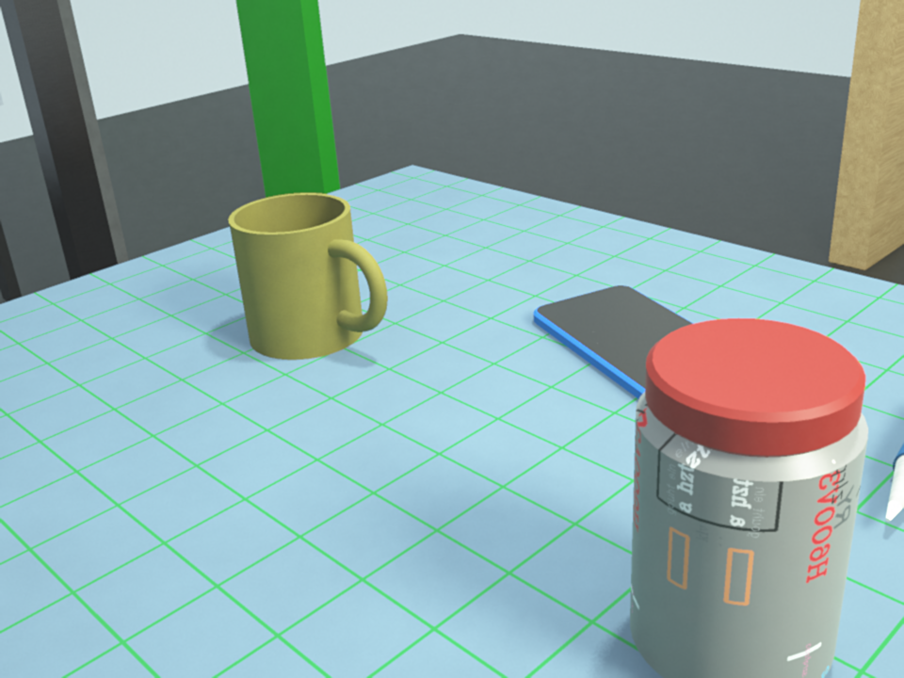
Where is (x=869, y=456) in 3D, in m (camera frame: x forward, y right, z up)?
(0.448, 0.190, -0.053)

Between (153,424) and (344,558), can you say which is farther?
(153,424)

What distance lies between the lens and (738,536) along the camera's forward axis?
0.289 meters

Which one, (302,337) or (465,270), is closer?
(302,337)

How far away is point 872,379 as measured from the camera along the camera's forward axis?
50.8 centimetres

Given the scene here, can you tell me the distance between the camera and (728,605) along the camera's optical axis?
30.1 cm

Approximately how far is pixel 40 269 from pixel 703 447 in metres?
3.296

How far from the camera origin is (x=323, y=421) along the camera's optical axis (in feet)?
1.654

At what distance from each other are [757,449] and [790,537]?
31mm

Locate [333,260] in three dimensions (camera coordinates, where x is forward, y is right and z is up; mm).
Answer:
(551, -66, 44)

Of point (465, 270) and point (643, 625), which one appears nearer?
point (643, 625)

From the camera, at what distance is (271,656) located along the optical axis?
1.175 feet

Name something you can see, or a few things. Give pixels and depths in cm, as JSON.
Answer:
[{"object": "mug", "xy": [303, 276], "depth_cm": 54.5}]

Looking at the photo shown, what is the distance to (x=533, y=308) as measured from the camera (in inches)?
24.02

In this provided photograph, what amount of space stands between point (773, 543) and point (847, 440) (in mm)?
37

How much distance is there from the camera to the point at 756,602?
298 mm

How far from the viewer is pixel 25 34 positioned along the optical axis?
7.206 ft

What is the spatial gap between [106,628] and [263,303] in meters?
0.223
